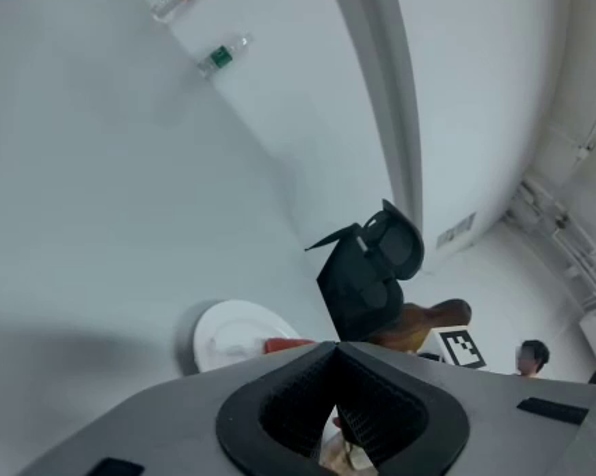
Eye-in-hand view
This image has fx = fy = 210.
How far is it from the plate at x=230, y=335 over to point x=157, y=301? About 7.0 cm
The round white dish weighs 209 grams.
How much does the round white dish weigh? The round white dish weighs 209 grams.
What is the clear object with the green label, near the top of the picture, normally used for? Holding drinks
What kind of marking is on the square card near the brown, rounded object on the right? A black-and-white blocky square pattern
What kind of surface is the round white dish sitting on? It is sitting on a plain, pale, smooth surface.
